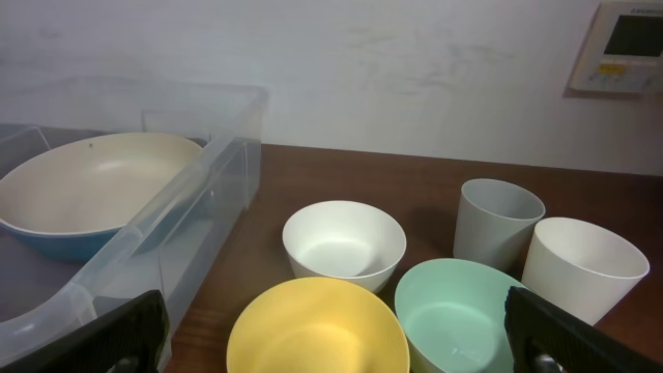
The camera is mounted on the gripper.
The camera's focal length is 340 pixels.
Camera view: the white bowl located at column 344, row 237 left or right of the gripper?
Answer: right
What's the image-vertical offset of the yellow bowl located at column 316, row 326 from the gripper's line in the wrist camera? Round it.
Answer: down by 0.15 m
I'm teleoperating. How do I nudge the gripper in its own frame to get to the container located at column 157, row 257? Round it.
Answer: left by 0.11 m, then down by 0.06 m, then forward by 0.10 m
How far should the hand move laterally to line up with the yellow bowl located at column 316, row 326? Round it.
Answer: left by 0.01 m
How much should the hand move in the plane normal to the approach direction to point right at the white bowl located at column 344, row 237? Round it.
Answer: right by 0.02 m, then down by 0.14 m
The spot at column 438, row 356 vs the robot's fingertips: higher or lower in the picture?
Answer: lower
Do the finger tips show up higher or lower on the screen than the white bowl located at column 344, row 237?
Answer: lower
